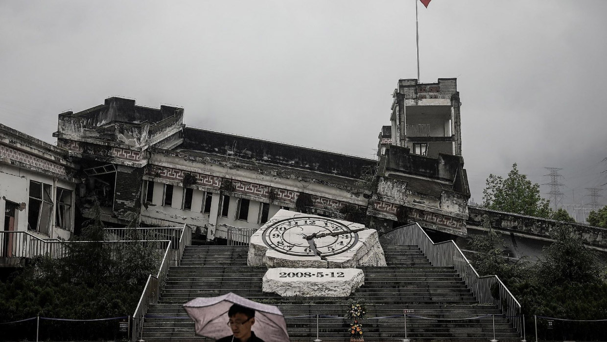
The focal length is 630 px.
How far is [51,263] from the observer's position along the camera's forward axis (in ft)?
64.7

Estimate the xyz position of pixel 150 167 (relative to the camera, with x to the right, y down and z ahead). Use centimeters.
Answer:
(-734, -18, 3038)

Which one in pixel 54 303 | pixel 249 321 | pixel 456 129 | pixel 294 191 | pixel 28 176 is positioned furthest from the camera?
pixel 456 129

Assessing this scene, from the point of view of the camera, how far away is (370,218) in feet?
95.2

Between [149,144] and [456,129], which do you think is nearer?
[149,144]

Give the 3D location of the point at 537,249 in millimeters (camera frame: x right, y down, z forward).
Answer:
(10476, 3499, 28375)

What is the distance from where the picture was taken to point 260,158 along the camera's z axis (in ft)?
117

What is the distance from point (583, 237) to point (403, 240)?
8.27 m

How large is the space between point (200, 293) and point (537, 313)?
987 cm

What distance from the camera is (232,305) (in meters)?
7.06

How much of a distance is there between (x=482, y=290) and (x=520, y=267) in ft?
12.5

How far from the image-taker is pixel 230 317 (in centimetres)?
704

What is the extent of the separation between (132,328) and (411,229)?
13187mm

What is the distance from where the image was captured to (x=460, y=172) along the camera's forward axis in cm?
3191

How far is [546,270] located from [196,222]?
15.8 metres

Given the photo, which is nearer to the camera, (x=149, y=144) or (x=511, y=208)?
(x=149, y=144)

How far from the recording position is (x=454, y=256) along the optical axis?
71.7ft

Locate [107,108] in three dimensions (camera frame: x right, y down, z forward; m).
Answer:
(-11.33, -3.65, 36.69)

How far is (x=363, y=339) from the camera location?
17.0 meters

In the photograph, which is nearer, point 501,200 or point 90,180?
point 90,180

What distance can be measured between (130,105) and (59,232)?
37.6 ft

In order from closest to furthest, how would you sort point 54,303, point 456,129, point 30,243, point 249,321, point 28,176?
1. point 249,321
2. point 54,303
3. point 30,243
4. point 28,176
5. point 456,129

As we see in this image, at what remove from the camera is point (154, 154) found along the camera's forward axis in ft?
99.6
